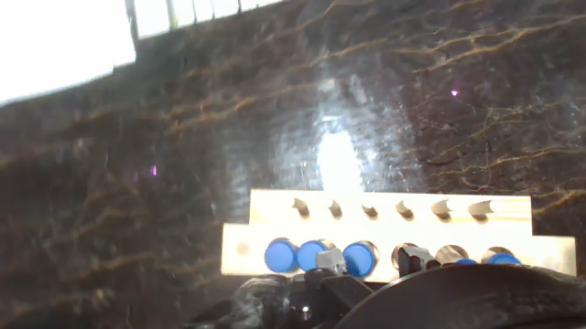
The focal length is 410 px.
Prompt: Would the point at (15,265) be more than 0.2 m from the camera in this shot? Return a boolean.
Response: True

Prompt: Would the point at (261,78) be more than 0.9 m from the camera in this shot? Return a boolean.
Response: False

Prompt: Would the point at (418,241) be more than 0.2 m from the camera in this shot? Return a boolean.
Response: True

